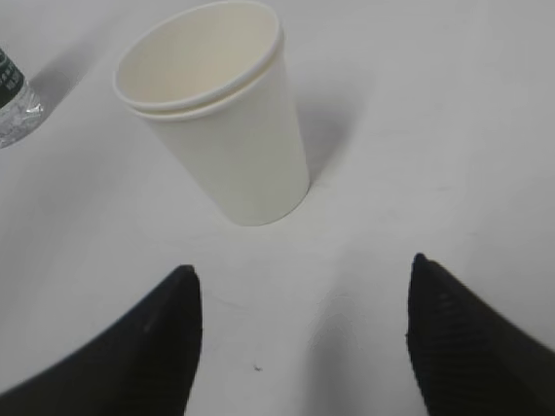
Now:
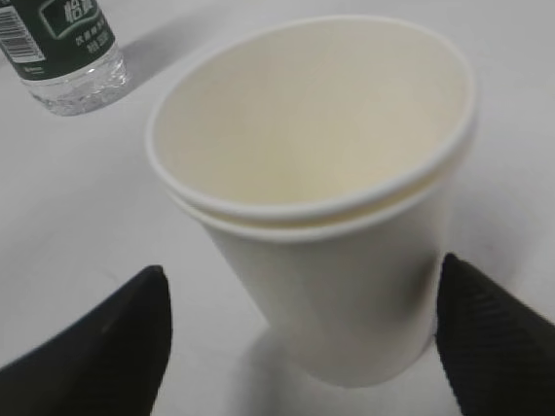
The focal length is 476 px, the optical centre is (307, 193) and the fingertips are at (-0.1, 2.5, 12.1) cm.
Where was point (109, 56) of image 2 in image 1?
[24, 91]
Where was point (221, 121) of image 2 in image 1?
[153, 73]
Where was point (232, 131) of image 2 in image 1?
[162, 78]
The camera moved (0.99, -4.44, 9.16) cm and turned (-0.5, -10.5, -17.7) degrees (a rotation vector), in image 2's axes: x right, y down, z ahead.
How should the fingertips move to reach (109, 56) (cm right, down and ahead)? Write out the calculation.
In image 1: (24, 91)
Lens distortion: small
With the camera's turn undone = (24, 91) rotated by (0.5, 10.5, 17.7) degrees = (170, 32)
Disparity in x = 170 - 109 = 61 px
Pixels from centre = 170 - 307 = -137 px
Depth = (focal length * move right - pixels from centre * move ahead) / disparity = (476 * 0.99 - (-137) * 9.16) / 61 = (471.24 - (-1254.92)) / 61 = 1726.16 / 61 = 28.3 cm
Right of the camera ~ -11.6 cm
Down from the camera ~ -8.0 cm
From the fingertips = (right, down, depth) - fingertips = (-11.6, -8.0, 28.3) - (-0.1, 2.5, 12.1) = (-11.5, -10.5, 16.2) cm
Between the fingers? no
